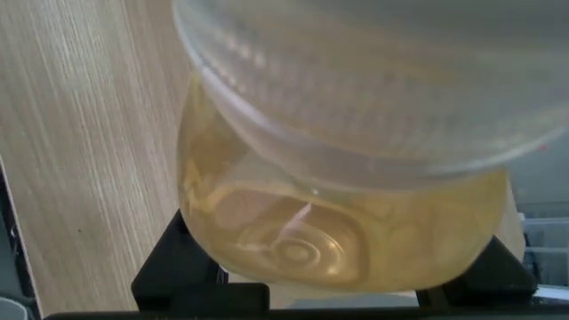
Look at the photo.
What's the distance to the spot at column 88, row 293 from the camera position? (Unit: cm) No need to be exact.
The spot at column 88, row 293 sits about 27 cm away.

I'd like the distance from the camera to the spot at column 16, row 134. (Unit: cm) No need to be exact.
25 cm.

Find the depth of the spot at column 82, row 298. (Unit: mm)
Estimated at 270 mm.

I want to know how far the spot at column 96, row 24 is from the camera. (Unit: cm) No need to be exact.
31 cm.

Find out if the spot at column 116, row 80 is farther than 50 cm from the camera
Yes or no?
No.

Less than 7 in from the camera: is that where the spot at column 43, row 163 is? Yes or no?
No.

